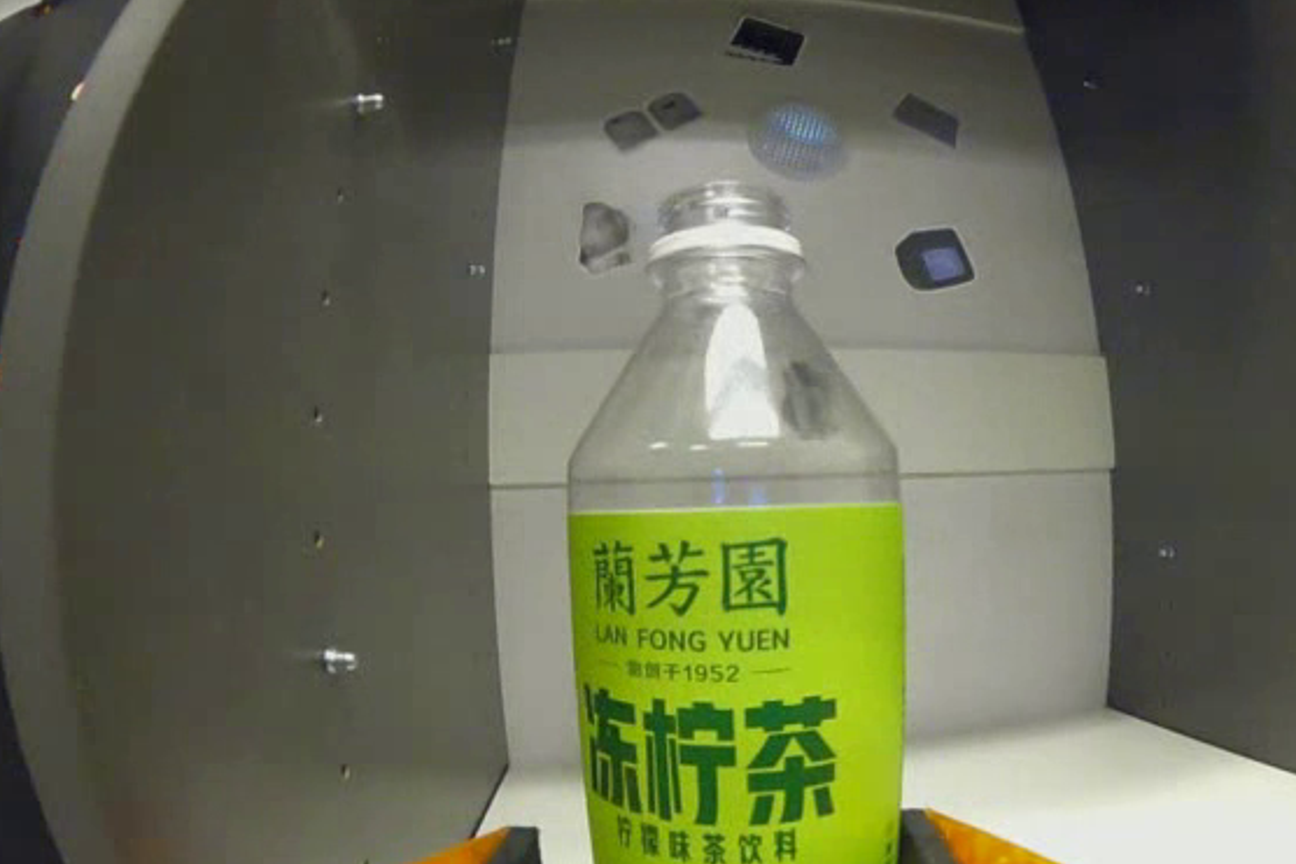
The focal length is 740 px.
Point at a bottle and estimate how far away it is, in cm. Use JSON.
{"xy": [737, 569], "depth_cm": 10.7}
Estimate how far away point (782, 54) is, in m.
0.40
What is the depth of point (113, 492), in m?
0.09
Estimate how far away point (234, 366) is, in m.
0.13
